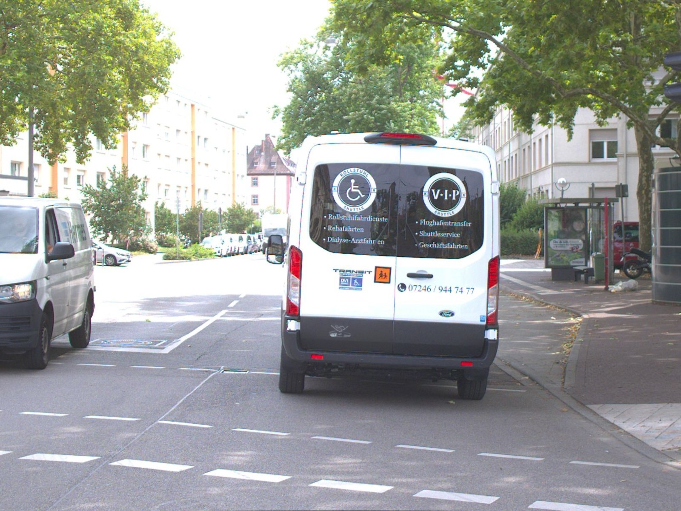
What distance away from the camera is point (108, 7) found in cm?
5117

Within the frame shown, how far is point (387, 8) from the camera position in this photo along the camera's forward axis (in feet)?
113

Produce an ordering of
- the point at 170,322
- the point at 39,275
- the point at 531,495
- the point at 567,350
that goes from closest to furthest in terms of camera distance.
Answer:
the point at 531,495, the point at 39,275, the point at 567,350, the point at 170,322

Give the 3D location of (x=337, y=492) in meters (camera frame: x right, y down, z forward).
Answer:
(-0.02, 1.42, 8.77)

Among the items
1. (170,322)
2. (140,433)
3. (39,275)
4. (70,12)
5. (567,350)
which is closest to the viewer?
(140,433)

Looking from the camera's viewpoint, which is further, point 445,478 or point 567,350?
point 567,350

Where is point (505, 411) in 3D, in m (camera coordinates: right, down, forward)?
(1.53, 1.44, 13.51)

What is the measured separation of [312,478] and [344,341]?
3.48m

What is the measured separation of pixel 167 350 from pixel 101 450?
9216 mm

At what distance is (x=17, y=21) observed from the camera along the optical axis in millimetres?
57779

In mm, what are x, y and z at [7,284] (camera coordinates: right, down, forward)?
(-3621, 315, 15849)

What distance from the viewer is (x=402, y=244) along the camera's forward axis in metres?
12.7

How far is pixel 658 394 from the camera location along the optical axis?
1464 centimetres

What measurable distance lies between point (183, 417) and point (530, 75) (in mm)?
28998

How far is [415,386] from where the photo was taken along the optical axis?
13.7 metres

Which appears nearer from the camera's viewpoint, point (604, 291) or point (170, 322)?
point (170, 322)

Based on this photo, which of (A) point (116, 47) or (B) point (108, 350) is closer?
(B) point (108, 350)

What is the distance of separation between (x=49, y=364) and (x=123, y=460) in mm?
7004

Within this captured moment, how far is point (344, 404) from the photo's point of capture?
531 inches

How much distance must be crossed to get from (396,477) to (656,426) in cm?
384

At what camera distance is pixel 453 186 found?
12782 mm

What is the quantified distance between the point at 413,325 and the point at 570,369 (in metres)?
5.29

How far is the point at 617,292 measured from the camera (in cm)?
3733
